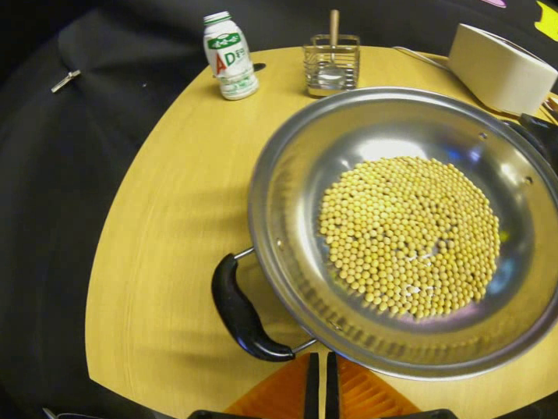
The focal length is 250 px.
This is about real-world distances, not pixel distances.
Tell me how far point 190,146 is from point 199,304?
24.1 centimetres

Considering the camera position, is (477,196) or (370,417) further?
(477,196)

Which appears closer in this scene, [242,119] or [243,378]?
[243,378]

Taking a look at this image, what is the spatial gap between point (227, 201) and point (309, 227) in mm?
108

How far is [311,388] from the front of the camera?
8.6 cm

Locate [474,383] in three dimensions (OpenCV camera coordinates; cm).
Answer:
(16.2, 16.8, 11.5)

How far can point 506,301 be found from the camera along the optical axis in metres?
0.13

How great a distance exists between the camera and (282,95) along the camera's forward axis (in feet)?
1.25

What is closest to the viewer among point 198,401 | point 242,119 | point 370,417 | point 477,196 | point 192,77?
point 370,417

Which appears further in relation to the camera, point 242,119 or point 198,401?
point 242,119

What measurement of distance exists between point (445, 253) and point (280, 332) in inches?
6.34

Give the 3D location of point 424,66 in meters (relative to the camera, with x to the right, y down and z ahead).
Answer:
(0.299, -0.393, 0.417)

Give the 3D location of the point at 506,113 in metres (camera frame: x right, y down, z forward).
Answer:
(0.378, -0.221, 0.274)

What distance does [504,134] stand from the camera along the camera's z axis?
17.3cm

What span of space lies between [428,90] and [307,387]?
0.51 meters

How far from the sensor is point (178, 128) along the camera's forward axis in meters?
0.37

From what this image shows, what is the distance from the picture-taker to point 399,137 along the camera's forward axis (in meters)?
0.23

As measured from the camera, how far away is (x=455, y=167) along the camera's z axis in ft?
0.73

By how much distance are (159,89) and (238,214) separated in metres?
0.69

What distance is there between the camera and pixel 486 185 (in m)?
0.20

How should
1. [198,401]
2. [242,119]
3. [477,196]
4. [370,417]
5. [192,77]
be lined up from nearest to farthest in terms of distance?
[370,417] < [198,401] < [477,196] < [242,119] < [192,77]

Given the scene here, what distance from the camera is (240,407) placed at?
0.07 metres

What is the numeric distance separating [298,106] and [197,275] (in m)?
0.29
